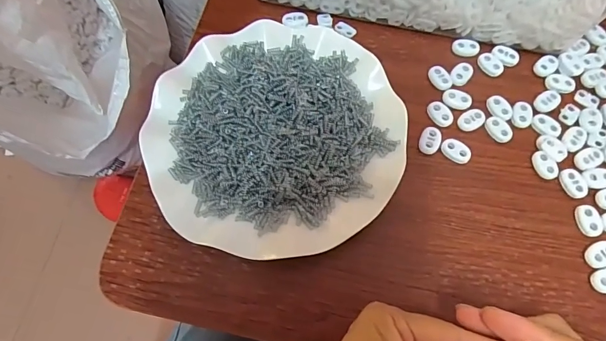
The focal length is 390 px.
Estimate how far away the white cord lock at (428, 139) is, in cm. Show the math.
Edges: (429, 126), (429, 155)
True size: about 2.2 cm
Size in the image = 155 - 126 = 29 px
Distance = focal length * true size / size in the image = 390 * 2.2 / 29 = 29.6 cm
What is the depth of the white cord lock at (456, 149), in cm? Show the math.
Edges: (442, 143), (470, 159)
True size: about 2.5 cm
Size in the image = sqrt((470 - 442)^2 + (159 - 143)^2) = 32 px
Distance = focal length * true size / size in the image = 390 * 2.5 / 32 = 30.5 cm
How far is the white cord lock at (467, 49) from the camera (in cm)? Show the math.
Edges: (451, 48), (480, 48)
True size: about 2.5 cm
Size in the image = 480 - 451 = 29 px
Distance = focal length * true size / size in the image = 390 * 2.5 / 29 = 33.6 cm
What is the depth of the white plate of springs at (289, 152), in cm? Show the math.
Edges: (138, 139), (406, 139)
True size: about 20.0 cm
Size in the image = 406 - 138 = 268 px
Distance = focal length * true size / size in the image = 390 * 20.0 / 268 = 29.1 cm
